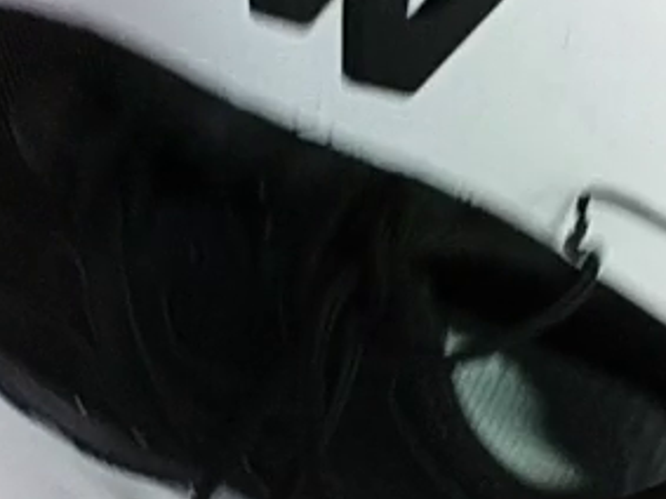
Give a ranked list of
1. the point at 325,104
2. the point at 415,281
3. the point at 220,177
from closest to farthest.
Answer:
the point at 415,281 → the point at 220,177 → the point at 325,104

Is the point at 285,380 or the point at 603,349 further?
the point at 603,349

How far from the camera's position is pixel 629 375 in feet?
0.640

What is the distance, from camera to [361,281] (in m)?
0.156

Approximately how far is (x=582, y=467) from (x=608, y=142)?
15.6 cm

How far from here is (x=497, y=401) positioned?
0.689 feet

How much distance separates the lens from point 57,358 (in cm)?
19.4

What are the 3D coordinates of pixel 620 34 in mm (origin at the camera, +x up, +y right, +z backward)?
(97, 129, -335)

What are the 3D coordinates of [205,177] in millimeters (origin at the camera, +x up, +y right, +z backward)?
(16, -30, -185)

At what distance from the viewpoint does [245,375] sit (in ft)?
0.570

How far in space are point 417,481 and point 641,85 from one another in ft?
0.767

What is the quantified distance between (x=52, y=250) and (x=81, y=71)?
4.9cm

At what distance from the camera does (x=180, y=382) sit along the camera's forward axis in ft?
0.593

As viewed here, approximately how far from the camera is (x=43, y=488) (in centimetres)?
22.7

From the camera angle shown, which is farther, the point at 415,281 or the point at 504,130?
the point at 504,130

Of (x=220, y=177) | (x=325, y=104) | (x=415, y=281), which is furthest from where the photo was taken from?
(x=325, y=104)

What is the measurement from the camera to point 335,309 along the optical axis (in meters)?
0.157

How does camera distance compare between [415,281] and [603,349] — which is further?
[603,349]

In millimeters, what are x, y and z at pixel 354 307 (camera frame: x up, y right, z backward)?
(-11, 4, -157)

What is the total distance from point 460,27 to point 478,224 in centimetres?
5.2

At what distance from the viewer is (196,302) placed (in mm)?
179

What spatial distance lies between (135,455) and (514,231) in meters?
0.117
